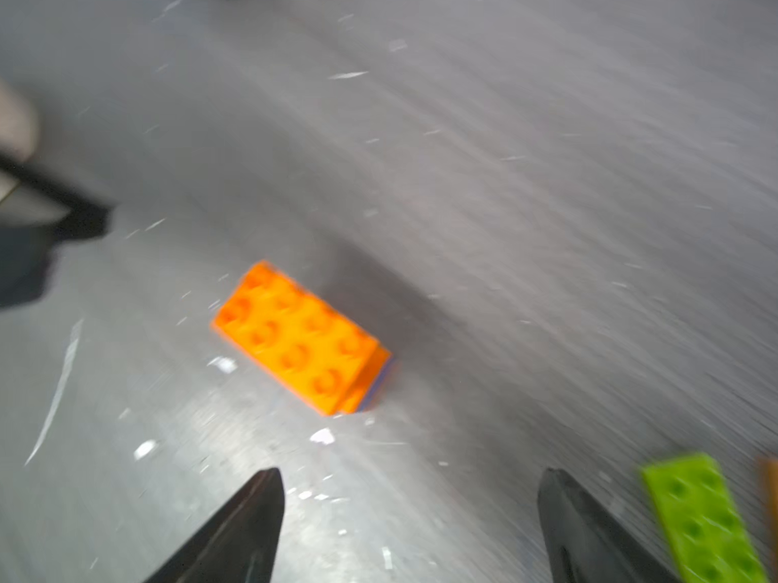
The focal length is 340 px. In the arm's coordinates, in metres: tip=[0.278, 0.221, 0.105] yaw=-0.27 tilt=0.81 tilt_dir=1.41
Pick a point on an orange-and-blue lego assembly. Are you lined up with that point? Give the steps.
Orange-and-blue lego assembly: pixel (328, 361)
Where the gripper would land if lowered straight down: (444, 455)
Offset right in the picture ≈ -0.039 m
Offset up in the picture ≈ 0.035 m
Picture right, in the arm's axes = (cos(yaw), sin(yaw)) = (cos(-0.27), sin(-0.27)) = (0.964, -0.267)
Picture up, in the arm's axes = (-sin(yaw), cos(yaw)) = (0.267, 0.964)
Move = offset right × picture right + offset up × picture up = -0.039 × (0.964, -0.267) + 0.035 × (0.267, 0.964) = (-0.028, 0.044) m
New position = tip + move = (0.278, 0.221) + (-0.028, 0.044) = (0.250, 0.265) m
Length of the move = √((-0.028)² + 0.044²) = 0.052 m
Lined up (within 0.02 m)? 0.052 ≥ 0.02, so no
